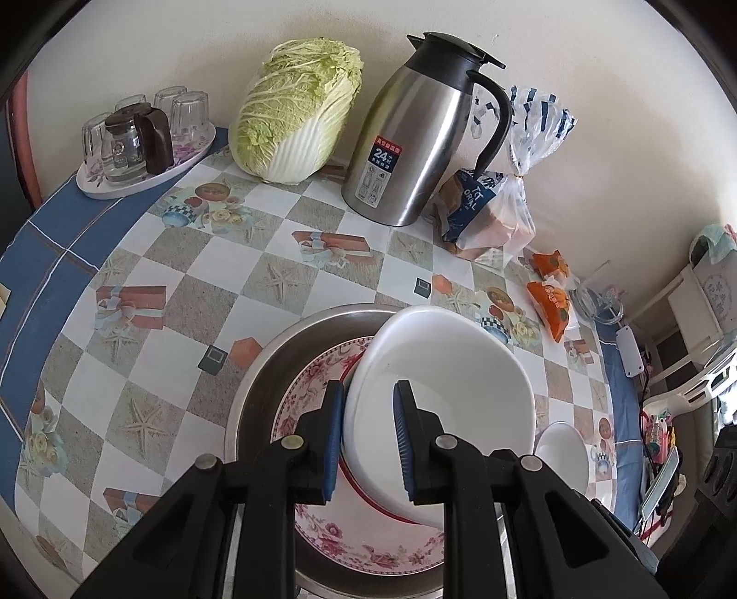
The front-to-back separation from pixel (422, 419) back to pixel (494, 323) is twenty-six centimetres.
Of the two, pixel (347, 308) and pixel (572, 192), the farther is pixel (572, 192).
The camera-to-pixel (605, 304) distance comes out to forty-two centimetres.
